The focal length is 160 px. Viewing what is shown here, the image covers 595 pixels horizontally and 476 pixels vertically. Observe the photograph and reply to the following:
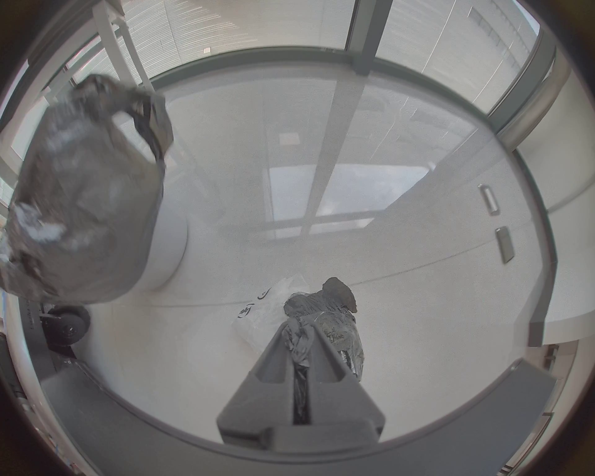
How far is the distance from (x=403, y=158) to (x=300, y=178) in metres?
0.264

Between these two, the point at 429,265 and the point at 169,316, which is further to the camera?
the point at 429,265

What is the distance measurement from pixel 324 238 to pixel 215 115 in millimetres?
430

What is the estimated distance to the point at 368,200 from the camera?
0.906 ft

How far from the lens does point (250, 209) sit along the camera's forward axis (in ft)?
0.859

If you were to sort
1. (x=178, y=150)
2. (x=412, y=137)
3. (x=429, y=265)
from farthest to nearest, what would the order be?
(x=412, y=137), (x=178, y=150), (x=429, y=265)

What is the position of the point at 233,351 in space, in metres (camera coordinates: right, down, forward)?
(-0.096, 0.170, 0.200)

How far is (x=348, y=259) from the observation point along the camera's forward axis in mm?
245

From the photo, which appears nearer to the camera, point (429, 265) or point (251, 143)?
point (429, 265)

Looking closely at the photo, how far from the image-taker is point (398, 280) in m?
0.238

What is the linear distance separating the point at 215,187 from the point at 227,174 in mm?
34

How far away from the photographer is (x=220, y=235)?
24.7 centimetres

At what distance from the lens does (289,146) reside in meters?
0.305

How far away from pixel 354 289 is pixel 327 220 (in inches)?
4.69

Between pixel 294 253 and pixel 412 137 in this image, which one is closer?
pixel 294 253

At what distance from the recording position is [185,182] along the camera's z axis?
0.275 m

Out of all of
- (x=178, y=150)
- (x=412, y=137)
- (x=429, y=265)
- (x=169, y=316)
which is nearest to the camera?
(x=169, y=316)

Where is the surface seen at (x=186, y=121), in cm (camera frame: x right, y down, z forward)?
(-31.4, -33.1, 33.1)

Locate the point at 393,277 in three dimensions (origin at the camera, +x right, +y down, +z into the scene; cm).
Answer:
(16.0, 6.6, 23.9)

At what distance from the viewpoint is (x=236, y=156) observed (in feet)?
0.961

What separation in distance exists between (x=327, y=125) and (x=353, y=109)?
5.19 inches

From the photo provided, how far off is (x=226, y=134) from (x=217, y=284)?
32.5 centimetres

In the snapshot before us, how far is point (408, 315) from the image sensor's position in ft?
0.727
